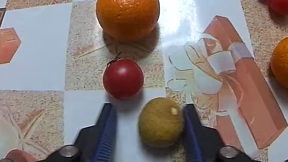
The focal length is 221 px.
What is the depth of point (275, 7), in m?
0.15
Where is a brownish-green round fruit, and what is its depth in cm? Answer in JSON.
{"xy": [161, 123], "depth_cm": 10.5}
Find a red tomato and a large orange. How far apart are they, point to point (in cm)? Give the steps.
Red tomato: at (123, 79), depth: about 11.5 cm
Large orange: at (128, 10), depth: about 11.9 cm
Offset across the image: about 3.7 cm
Depth offset = 11.9 - 11.5 = 0.4 cm
Total distance = sqrt(offset across the image^2 + depth offset^2) = sqrt(3.7^2 + 0.4^2) = 3.7 cm
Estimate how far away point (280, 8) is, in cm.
14.5
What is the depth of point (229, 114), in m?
0.13
